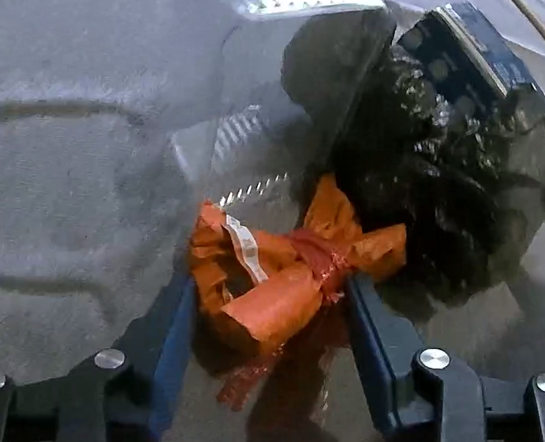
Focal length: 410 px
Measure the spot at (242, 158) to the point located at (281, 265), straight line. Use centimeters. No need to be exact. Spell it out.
five centimetres
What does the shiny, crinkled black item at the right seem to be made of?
It seems to be made of thin plastic.
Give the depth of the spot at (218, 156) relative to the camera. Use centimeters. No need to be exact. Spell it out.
fifteen centimetres
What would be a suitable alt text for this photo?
A gripper reaches toward a crumpled orange item lying among plastic packaging and a black bag.
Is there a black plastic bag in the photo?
Yes, there is.
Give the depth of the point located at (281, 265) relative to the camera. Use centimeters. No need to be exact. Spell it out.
twelve centimetres
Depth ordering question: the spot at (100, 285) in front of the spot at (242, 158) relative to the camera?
yep
